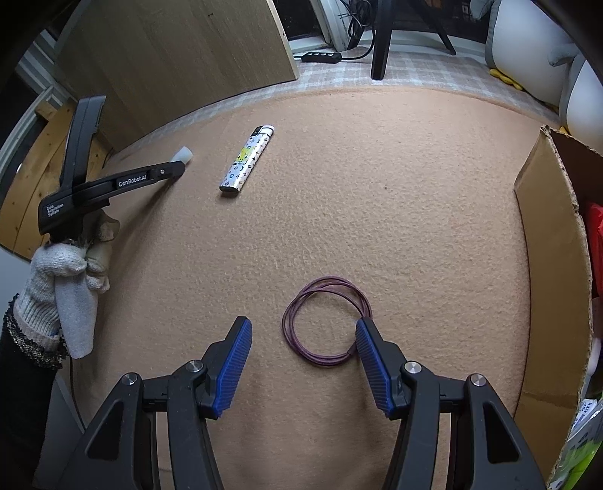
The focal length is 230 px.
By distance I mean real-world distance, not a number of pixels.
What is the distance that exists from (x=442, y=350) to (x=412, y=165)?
0.132 m

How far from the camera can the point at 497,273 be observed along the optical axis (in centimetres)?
10.9

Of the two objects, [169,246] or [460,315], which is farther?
[169,246]

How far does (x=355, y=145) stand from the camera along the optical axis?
0.573ft

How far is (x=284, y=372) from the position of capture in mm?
133

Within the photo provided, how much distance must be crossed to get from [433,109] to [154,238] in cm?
32.2

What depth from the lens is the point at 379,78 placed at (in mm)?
204

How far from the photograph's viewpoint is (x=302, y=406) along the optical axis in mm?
122

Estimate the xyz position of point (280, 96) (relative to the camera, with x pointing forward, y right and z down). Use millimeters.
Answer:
(239, -28, -208)

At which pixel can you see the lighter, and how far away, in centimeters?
(247,160), 19.6 centimeters

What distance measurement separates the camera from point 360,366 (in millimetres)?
121

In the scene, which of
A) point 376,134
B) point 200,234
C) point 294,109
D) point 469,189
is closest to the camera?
point 469,189

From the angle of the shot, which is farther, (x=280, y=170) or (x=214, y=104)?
(x=214, y=104)

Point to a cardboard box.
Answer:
[554, 264]

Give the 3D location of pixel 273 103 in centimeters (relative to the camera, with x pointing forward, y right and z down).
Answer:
(23.7, -3.6, -19.4)

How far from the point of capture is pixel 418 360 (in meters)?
0.112

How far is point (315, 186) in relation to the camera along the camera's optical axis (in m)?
0.172

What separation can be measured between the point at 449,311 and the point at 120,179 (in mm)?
259

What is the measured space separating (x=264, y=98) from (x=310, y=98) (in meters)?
0.076
